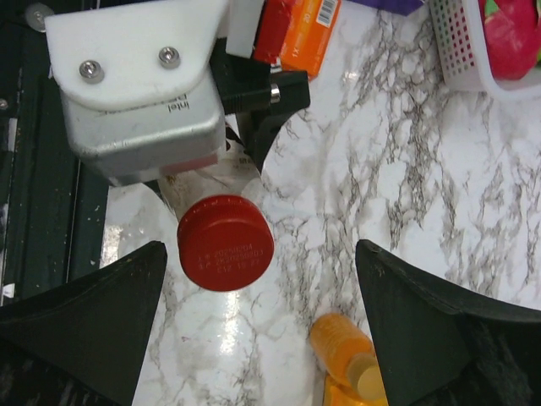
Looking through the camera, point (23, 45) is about 13.9 inches away.
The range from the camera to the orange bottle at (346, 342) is 15.0 inches.
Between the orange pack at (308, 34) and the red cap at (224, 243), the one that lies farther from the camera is the orange pack.
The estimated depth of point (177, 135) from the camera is 3.5 inches.
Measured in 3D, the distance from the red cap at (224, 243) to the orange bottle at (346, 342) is 12.0 inches.
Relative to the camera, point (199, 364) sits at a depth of 16.6 inches.
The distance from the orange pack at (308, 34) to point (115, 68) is 14.2 inches.
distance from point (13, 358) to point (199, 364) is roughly 15.8 inches
